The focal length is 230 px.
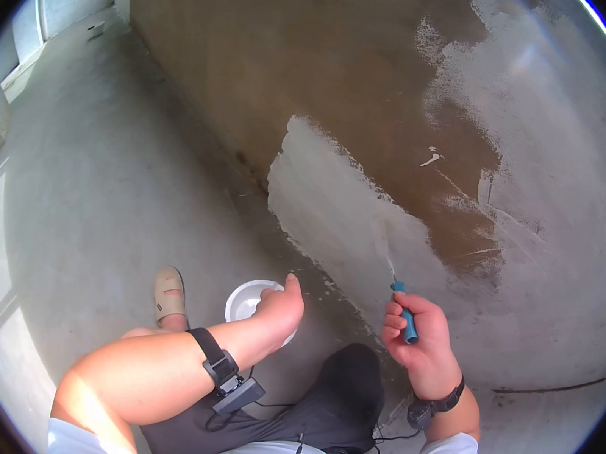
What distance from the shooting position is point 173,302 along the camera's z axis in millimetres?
606

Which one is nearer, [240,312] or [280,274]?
[240,312]

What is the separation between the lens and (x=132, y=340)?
0.20m

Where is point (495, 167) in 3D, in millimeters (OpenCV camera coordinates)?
(281, -85, 243)

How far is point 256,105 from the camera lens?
55.1cm

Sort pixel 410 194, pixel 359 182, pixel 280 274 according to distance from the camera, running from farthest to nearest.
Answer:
pixel 280 274, pixel 359 182, pixel 410 194

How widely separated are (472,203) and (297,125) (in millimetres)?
403

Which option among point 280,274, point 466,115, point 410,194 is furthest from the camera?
point 280,274

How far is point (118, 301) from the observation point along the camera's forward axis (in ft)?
1.86

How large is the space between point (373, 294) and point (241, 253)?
46.3 centimetres

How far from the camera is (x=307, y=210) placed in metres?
0.69

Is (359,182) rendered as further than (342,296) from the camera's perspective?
No

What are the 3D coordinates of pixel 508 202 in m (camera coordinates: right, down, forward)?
(0.314, -0.035, 0.250)

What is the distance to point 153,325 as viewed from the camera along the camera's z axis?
0.58m

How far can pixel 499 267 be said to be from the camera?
1.018 ft

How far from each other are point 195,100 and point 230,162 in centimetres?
32.2

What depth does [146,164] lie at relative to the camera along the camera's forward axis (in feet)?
2.46

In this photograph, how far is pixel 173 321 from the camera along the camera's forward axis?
23.12 inches

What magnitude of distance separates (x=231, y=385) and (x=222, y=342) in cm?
5.7

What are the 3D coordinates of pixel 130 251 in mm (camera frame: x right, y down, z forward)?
(-602, 89, 646)

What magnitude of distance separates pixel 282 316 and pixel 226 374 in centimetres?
10.9

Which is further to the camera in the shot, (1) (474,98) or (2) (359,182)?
(2) (359,182)

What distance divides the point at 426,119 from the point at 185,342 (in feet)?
1.43
